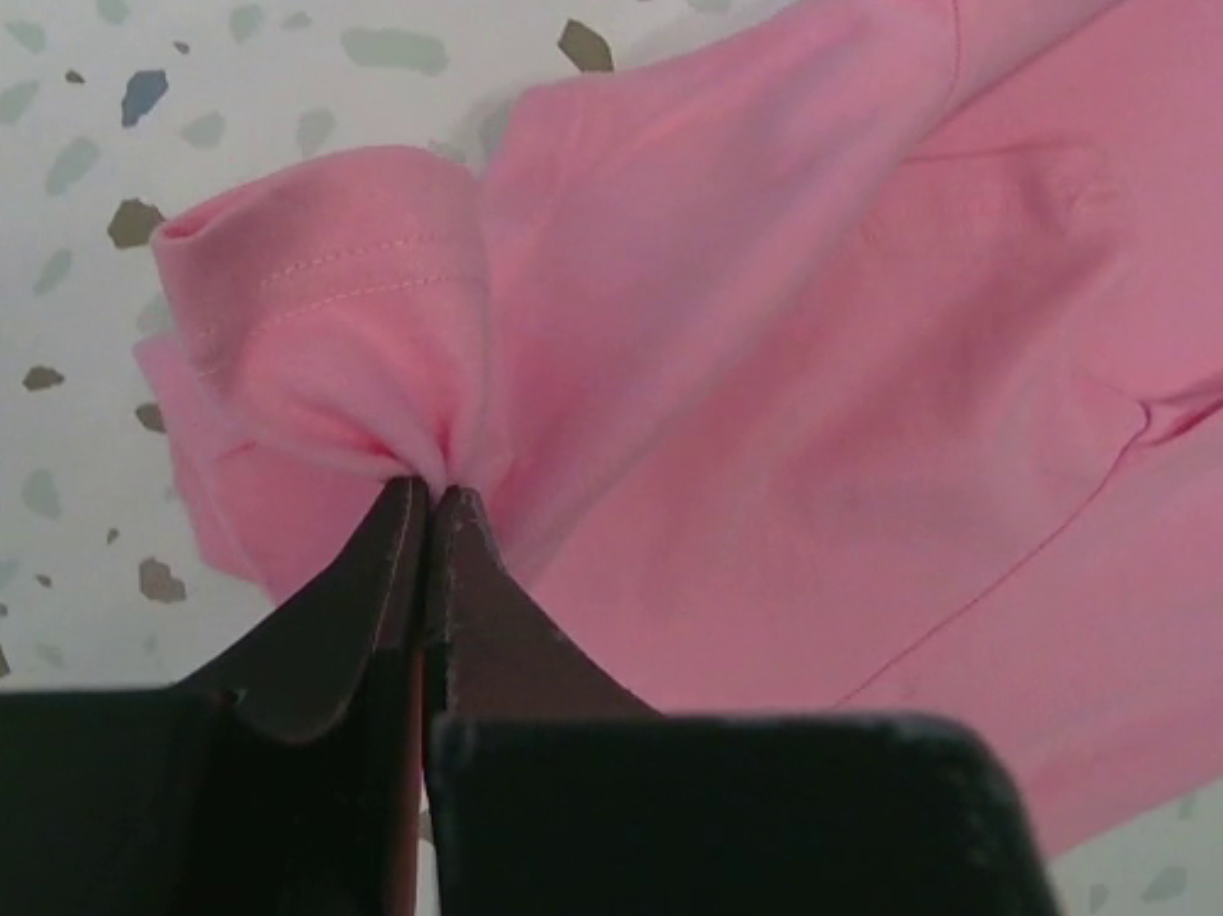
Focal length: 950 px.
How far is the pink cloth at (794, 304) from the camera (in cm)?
27.3
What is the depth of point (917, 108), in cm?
25.0
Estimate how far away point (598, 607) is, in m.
0.276
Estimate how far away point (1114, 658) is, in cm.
26.8
